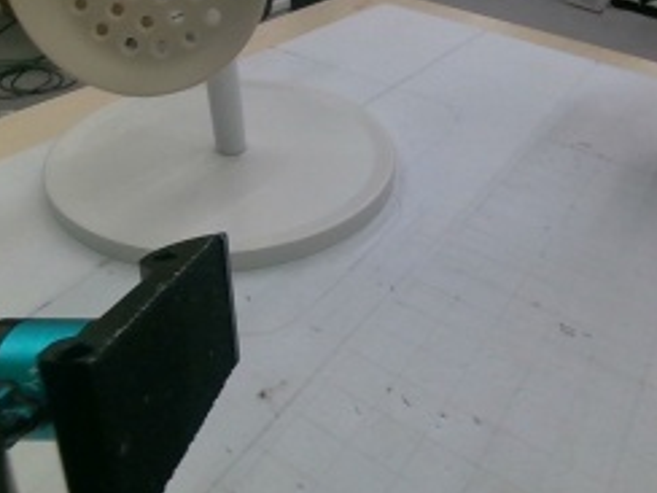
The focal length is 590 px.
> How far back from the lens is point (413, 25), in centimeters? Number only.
61.0
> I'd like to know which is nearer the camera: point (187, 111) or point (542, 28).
point (187, 111)
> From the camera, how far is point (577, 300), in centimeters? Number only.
29.1
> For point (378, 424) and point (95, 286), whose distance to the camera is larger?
point (95, 286)
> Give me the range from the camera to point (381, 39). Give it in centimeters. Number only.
57.2
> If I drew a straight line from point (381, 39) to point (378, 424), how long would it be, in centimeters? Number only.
43.6
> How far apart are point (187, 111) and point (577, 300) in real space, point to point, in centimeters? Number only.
28.4
